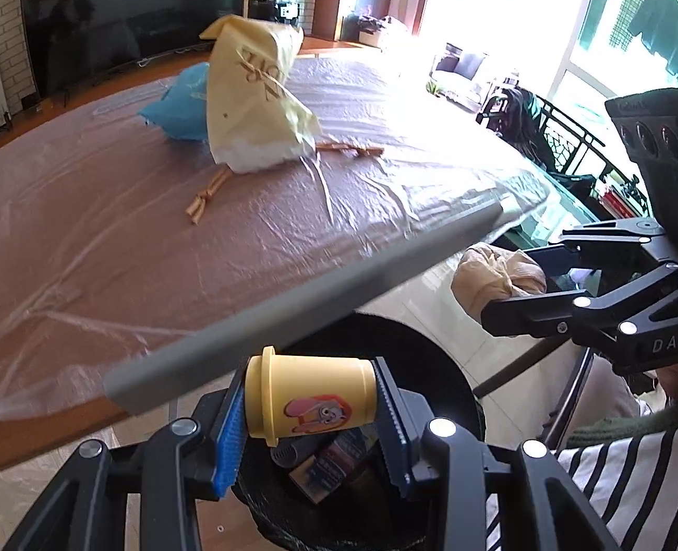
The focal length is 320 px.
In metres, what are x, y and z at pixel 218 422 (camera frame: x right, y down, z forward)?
(-0.032, 0.039, 0.075)

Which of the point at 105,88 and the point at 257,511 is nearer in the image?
the point at 257,511

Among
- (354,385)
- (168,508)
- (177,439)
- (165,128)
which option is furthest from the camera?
(165,128)

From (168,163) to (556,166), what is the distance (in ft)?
7.44

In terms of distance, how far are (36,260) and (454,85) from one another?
10.210 feet

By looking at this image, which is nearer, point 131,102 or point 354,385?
point 354,385

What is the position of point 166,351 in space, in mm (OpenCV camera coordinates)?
(-71, 31, 116)

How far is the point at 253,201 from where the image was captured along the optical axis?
20.9cm

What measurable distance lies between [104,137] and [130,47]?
1.58 m

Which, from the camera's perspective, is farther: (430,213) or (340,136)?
(340,136)

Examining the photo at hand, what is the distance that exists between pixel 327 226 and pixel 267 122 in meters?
0.09

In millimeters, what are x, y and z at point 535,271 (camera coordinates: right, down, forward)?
(104, -3, 147)

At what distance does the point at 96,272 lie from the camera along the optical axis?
0.15 m

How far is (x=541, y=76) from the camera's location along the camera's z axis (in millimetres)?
2217

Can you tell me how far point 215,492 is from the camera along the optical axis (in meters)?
0.06

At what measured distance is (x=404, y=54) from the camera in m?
2.09

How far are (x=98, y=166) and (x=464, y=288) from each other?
0.30m

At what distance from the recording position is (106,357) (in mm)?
123

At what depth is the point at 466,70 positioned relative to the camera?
2650mm

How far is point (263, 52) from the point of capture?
0.18 m

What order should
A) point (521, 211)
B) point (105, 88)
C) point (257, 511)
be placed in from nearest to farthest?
point (257, 511) → point (521, 211) → point (105, 88)

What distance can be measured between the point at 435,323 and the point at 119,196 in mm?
1173

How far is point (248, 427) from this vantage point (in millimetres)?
87
